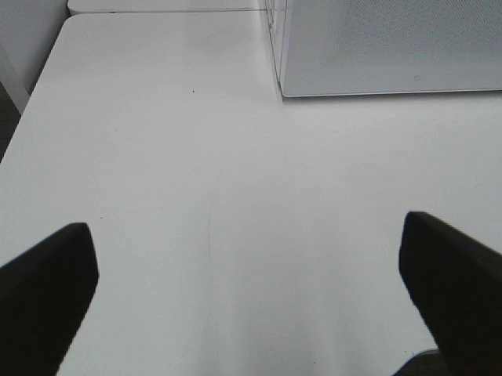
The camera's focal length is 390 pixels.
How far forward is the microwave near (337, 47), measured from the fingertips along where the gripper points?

About 388 millimetres.

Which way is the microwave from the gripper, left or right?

Right.

